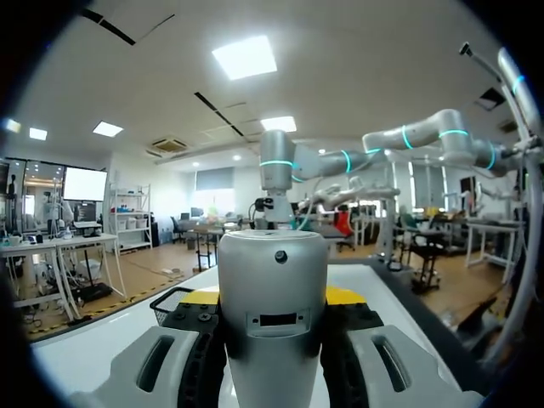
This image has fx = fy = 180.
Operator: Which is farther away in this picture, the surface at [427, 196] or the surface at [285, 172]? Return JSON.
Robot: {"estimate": "surface at [427, 196]"}
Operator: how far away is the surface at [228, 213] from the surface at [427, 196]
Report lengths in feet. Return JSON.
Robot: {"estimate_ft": 18}
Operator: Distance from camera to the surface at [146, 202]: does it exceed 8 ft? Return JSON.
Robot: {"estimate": true}
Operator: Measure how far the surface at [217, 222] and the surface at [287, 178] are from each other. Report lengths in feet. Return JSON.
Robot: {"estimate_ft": 7}
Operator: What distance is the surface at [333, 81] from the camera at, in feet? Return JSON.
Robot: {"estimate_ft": 6}
